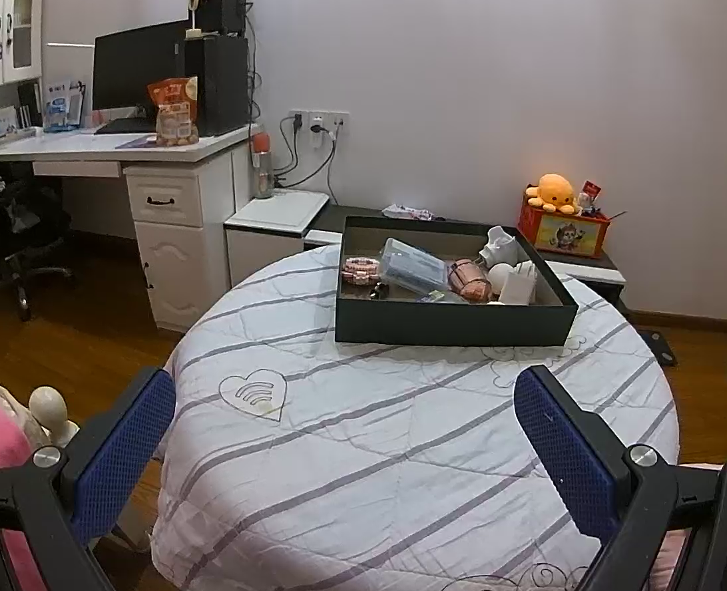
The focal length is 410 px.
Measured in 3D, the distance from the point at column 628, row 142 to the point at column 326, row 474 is 67.7 in.
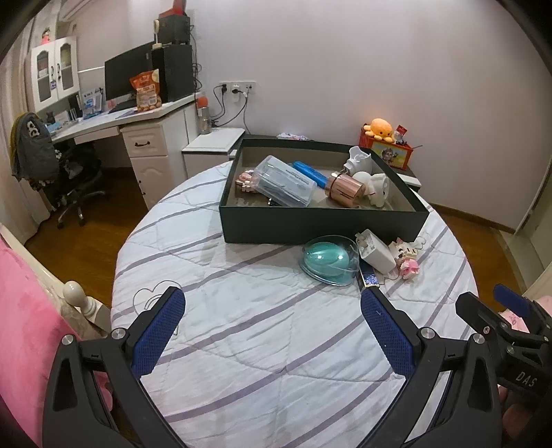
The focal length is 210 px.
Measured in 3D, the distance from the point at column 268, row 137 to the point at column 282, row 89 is 13.7 in.
